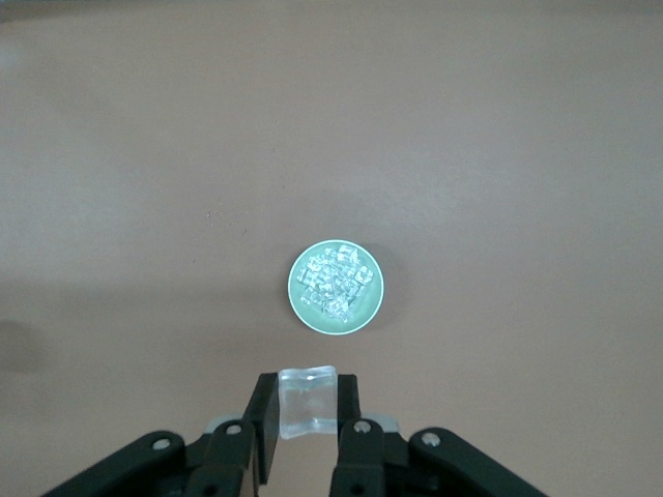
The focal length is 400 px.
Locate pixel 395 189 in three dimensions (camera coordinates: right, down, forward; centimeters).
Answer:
(9.3, -9.1, 60.8)

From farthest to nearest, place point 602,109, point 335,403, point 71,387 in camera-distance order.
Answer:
point 71,387
point 602,109
point 335,403

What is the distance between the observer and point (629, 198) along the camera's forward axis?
1.952 ft

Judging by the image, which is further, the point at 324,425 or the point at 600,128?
the point at 600,128

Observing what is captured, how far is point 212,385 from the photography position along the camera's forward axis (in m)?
0.631

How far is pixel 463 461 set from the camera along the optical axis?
99mm

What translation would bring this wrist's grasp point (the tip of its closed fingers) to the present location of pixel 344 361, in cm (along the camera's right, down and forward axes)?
(2.7, 11.4, 45.8)

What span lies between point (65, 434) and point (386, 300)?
56.3 cm

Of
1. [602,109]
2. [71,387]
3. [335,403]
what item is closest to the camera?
[335,403]

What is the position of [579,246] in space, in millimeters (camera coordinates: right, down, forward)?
(371, -5, 601)

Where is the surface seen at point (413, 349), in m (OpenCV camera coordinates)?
(0.123, 0.153, 0.617)

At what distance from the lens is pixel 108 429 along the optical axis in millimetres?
641

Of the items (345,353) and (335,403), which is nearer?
(335,403)

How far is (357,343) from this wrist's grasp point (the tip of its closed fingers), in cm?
46.6

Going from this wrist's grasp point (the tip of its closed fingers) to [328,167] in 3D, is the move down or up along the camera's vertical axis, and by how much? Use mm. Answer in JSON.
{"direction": "up", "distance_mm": 186}

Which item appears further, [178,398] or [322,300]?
[178,398]

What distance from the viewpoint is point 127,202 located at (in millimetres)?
623

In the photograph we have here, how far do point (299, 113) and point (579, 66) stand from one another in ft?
1.383

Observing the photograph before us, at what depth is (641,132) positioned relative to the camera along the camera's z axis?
1.935 feet

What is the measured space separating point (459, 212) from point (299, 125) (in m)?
0.275

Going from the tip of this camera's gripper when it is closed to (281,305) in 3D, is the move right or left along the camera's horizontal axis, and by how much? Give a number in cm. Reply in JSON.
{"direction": "left", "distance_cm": 7.1}

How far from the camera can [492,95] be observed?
0.596 meters

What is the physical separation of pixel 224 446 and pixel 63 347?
674mm

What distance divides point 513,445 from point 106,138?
2.610ft

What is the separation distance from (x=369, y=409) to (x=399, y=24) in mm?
589

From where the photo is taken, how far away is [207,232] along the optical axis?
2.036ft

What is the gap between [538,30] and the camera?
589mm
